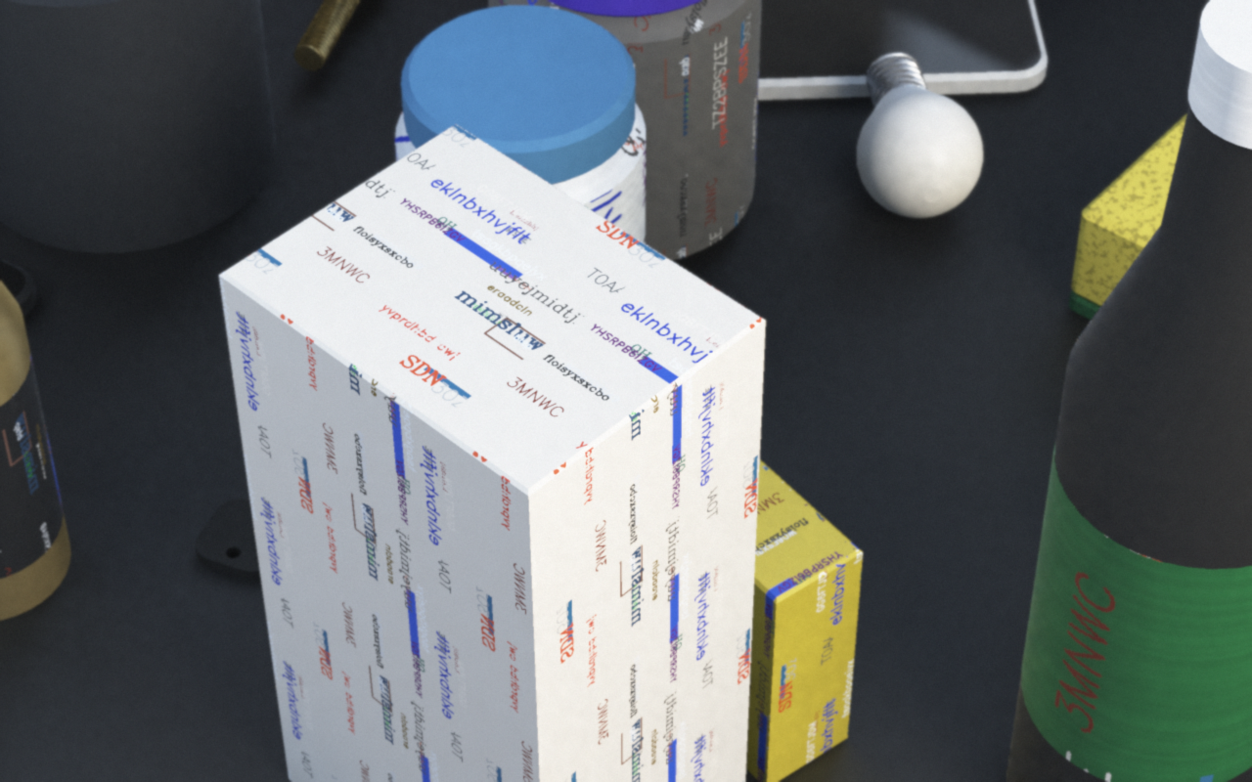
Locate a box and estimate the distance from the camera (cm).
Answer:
(497, 485), 54.0 cm

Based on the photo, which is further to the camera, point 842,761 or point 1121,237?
point 1121,237

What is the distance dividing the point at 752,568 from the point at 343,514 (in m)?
0.09

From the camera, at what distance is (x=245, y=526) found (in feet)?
2.46

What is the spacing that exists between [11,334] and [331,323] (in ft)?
0.48

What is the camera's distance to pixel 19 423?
69.5 centimetres

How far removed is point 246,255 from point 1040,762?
0.29 meters

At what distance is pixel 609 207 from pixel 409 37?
0.21 meters

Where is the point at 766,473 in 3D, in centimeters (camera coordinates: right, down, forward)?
(3.3, 1.9, 67.1)

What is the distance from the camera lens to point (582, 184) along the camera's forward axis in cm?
70.4

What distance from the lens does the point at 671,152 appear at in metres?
0.79

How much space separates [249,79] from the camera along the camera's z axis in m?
0.82

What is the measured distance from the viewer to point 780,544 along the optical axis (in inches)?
25.77

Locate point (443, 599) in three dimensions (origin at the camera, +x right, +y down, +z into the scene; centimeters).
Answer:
(-3.7, 4.3, 58.2)

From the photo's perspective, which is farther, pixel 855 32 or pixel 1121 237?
pixel 855 32

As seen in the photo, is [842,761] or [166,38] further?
[166,38]

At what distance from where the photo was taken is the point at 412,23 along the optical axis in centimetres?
90.8

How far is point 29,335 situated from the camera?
2.643ft
